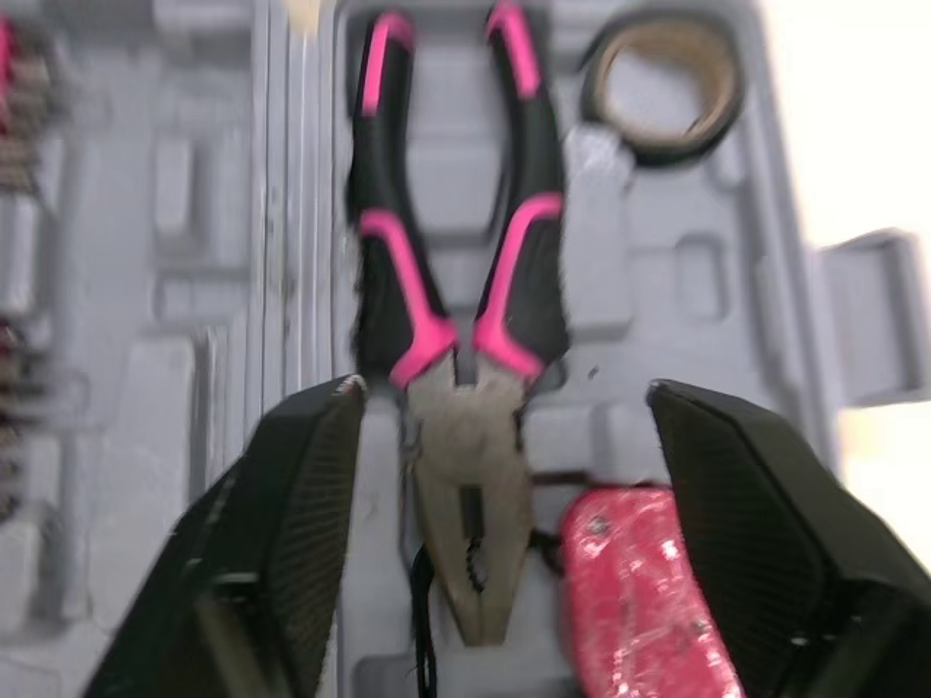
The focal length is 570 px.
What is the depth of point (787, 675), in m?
0.063
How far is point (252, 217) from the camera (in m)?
0.134
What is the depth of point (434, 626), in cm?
13.1
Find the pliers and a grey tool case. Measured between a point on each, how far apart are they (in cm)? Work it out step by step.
Pliers: pixel (470, 471), depth ≈ 13.0 cm
Grey tool case: pixel (179, 268), depth ≈ 14.2 cm
Gap in the image plane ≈ 8.8 cm
Depth gap = 14.2 − 13.0 = 1.2 cm
Total distance = √(gap in the image plane² + depth gap²) = √(8.8² + 1.2²) = 8.9 cm
